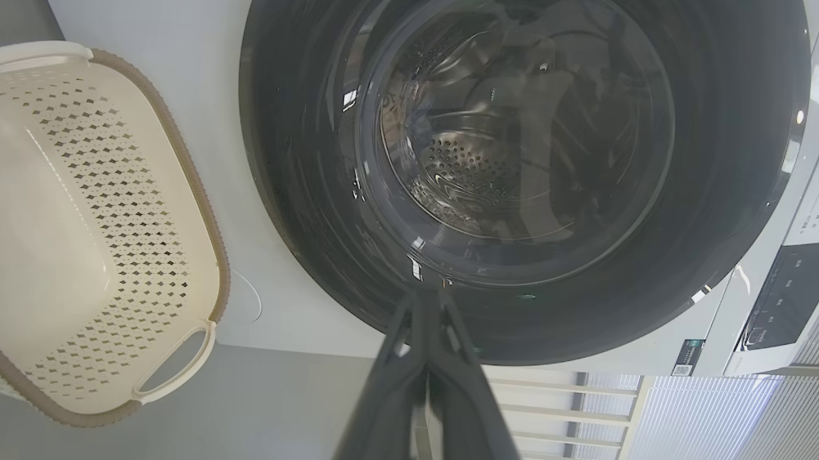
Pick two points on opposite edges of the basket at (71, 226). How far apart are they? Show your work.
Actual span ≈ 28.5 cm
Opposite edges: (71, 42), (71, 424)
Apparent span = 424 - 42 = 382 px
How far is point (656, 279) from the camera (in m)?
0.372
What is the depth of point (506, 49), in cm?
34.0
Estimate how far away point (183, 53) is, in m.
0.357
